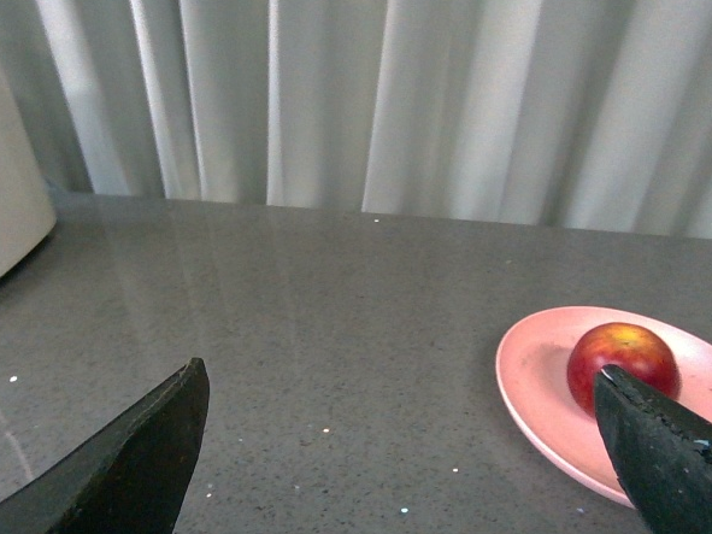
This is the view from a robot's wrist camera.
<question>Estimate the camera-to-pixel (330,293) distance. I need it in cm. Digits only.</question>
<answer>56.0</answer>
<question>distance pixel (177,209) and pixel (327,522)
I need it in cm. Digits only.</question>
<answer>57.9</answer>
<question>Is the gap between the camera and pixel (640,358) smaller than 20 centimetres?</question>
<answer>No.</answer>
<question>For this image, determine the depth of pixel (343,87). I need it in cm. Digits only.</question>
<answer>66.9</answer>
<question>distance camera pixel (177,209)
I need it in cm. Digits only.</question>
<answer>76.3</answer>
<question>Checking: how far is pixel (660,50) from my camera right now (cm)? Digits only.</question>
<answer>57.4</answer>
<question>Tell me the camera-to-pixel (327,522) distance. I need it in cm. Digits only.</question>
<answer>32.1</answer>
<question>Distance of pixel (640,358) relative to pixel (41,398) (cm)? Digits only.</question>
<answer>49.8</answer>
